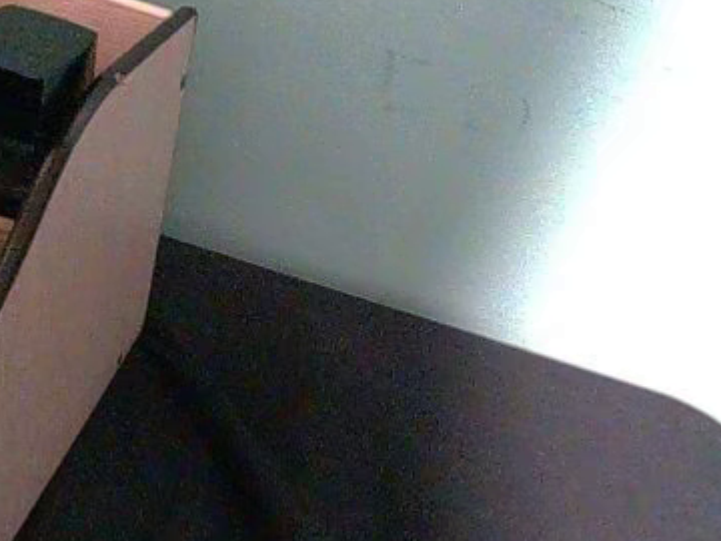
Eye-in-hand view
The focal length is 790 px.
> Kindly provide the distance between point (331, 63) and point (393, 43). Measure in cm.
2.8
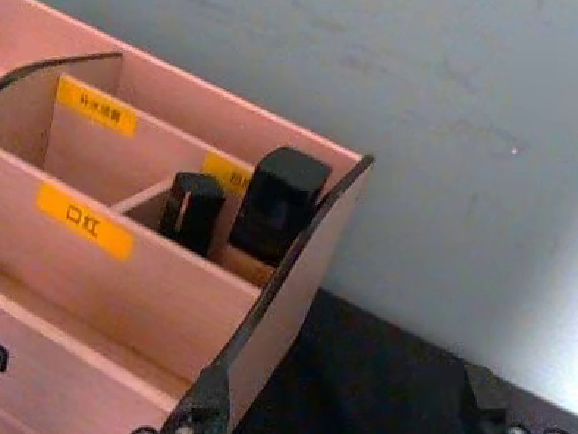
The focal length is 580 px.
> Kindly provide the distance between point (223, 76) and point (258, 203). Measure in cm.
21.1
